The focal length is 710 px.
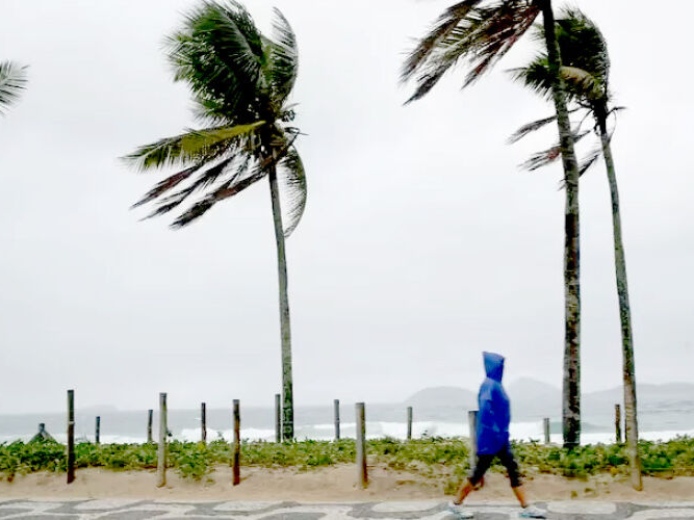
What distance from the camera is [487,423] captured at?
776 centimetres

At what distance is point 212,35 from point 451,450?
1108 centimetres

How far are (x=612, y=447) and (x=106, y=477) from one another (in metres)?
8.14

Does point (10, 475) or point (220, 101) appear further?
point (220, 101)

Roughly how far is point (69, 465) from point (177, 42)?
10.5 m

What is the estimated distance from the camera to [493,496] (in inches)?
375

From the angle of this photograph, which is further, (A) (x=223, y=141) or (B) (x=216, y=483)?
(A) (x=223, y=141)

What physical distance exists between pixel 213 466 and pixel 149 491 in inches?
47.1

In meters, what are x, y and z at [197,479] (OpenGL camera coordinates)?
(-2.37, -3.48, -11.20)

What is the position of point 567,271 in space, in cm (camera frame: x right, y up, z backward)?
(386, -21, -1261)

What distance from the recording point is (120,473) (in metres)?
11.9

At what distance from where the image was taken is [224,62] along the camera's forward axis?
17023 mm

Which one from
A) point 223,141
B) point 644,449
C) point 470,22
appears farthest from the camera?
point 223,141

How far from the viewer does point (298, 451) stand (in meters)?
12.4

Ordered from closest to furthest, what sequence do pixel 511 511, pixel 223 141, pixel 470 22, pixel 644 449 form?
pixel 511 511 < pixel 644 449 < pixel 470 22 < pixel 223 141

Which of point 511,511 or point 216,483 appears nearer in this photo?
point 511,511

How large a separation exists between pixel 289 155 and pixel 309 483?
936 centimetres

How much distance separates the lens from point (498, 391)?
7.80 metres

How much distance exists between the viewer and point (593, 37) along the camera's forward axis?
1642 cm

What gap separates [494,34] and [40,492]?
1126 cm

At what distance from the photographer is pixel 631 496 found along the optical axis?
919cm

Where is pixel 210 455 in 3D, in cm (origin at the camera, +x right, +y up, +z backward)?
(-239, -342, -1241)

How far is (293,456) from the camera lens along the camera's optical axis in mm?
12032
